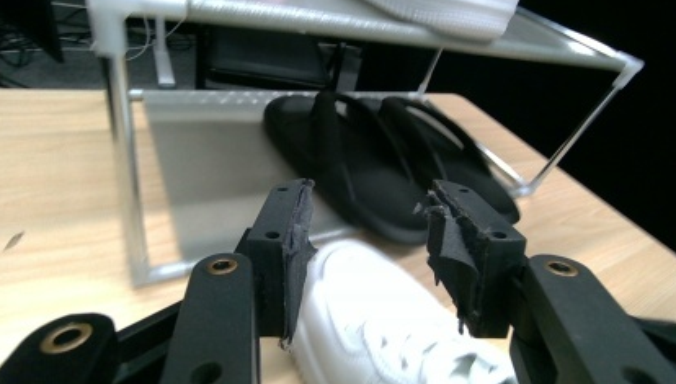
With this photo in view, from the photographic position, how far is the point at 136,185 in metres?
0.196

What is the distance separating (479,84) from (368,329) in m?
1.045

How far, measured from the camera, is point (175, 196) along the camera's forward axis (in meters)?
0.312

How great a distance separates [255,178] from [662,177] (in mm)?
881

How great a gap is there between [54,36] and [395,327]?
164.7 cm

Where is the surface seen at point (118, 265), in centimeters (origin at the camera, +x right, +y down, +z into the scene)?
(-15.8, 5.3, 25.3)

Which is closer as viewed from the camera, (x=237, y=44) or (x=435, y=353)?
(x=435, y=353)

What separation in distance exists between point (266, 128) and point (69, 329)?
1.242 ft

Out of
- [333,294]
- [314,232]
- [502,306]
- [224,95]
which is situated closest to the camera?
[502,306]

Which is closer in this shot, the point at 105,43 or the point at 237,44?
the point at 105,43

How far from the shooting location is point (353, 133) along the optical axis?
0.406 meters

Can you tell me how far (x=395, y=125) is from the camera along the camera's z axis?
40.9 cm

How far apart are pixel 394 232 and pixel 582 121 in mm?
293

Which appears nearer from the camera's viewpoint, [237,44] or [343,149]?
[343,149]

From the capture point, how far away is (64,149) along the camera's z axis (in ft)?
1.061

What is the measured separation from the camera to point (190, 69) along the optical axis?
69.61 inches

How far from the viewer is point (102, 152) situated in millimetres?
332

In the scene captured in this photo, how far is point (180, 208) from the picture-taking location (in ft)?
0.998

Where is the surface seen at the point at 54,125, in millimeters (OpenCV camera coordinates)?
(-278, -66, 343)

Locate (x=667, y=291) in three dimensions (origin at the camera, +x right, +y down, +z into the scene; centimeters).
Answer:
(38.7, 11.7, 41.4)

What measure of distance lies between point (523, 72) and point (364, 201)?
858 mm

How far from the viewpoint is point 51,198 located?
0.279 metres

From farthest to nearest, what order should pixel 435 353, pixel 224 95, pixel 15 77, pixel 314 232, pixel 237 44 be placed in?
pixel 15 77
pixel 237 44
pixel 224 95
pixel 314 232
pixel 435 353
